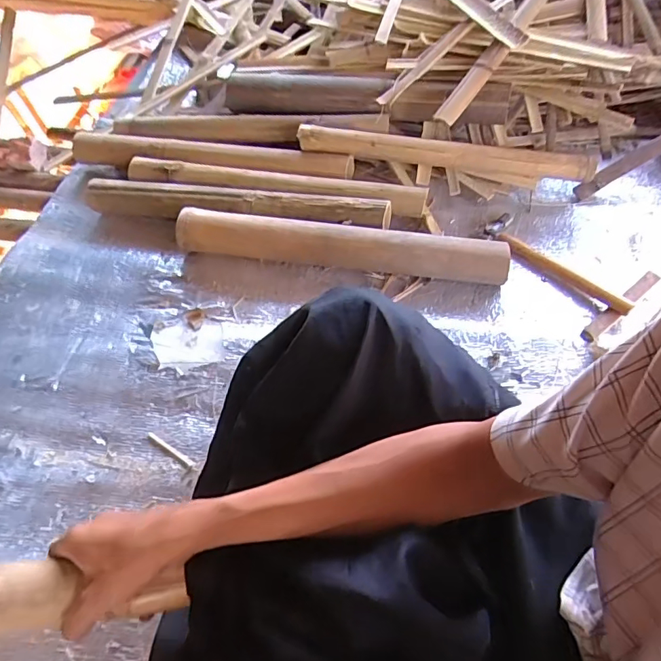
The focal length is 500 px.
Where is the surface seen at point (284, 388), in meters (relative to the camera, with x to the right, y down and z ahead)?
(-0.045, 0.057, 0.507)

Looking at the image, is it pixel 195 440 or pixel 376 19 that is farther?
pixel 376 19

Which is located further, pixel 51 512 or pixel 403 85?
pixel 403 85

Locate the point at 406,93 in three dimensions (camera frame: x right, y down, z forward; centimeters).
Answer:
(13.5, -41.6, 85.1)

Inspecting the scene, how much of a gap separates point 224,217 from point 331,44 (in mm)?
458

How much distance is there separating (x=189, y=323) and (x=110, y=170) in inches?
15.99

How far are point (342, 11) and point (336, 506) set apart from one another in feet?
3.10

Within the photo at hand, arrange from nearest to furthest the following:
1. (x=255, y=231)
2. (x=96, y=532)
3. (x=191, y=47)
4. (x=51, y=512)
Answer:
(x=96, y=532)
(x=51, y=512)
(x=255, y=231)
(x=191, y=47)

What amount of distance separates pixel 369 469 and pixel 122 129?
0.85 meters

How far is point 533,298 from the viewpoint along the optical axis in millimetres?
752

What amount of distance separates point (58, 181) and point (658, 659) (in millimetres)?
1080

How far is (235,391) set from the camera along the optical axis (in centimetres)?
58.2

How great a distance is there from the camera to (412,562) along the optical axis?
1.272 feet

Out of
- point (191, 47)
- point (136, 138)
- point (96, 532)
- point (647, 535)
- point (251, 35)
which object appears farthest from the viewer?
point (191, 47)

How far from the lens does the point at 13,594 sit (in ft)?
1.52

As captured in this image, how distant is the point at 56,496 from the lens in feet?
2.11

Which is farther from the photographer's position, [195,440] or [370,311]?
[195,440]

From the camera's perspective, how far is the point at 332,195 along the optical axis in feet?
2.68

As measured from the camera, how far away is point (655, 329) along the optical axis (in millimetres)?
286

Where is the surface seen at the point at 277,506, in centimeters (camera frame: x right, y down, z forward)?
(-4.3, 14.9, 43.4)

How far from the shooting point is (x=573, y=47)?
84.2 cm

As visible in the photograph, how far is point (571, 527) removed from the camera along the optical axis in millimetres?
445

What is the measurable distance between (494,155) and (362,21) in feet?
1.29
